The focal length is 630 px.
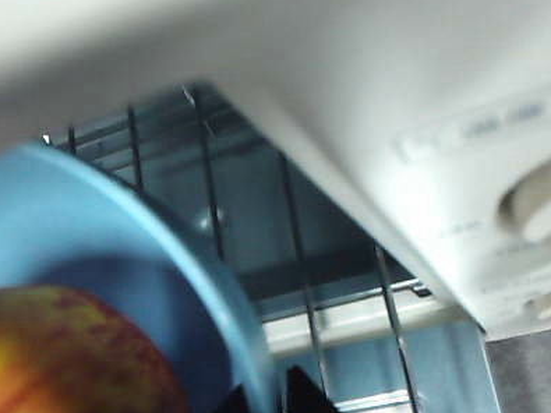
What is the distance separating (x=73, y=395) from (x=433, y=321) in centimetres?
11.8

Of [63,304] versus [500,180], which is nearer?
[500,180]

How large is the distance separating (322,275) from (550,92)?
16.0 centimetres

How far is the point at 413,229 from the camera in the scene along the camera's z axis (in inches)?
2.85

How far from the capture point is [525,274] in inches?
3.99

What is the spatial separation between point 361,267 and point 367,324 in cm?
1.9

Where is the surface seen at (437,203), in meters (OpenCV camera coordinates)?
(0.017, 0.000, 0.064)

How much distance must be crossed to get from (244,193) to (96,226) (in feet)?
0.341

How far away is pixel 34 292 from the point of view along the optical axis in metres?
0.112

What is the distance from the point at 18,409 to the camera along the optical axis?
0.288 feet

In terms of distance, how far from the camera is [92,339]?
105 mm

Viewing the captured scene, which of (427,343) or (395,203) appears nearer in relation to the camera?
(395,203)

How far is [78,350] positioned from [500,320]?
9.8 cm

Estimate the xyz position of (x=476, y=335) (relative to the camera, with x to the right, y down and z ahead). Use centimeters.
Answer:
(5.8, 3.7, 17.9)

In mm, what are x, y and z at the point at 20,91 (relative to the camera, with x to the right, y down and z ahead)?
(-18, -8, 44)

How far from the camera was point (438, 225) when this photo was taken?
0.236 feet

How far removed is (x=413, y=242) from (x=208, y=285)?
0.028 metres

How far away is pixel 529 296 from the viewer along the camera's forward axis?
0.122m

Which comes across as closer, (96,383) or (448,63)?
(448,63)

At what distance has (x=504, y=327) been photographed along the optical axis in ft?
0.526

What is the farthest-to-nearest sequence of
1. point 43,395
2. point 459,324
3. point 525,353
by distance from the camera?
1. point 525,353
2. point 459,324
3. point 43,395

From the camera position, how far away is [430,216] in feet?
0.224

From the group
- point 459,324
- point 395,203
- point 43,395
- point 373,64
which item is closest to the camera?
point 373,64
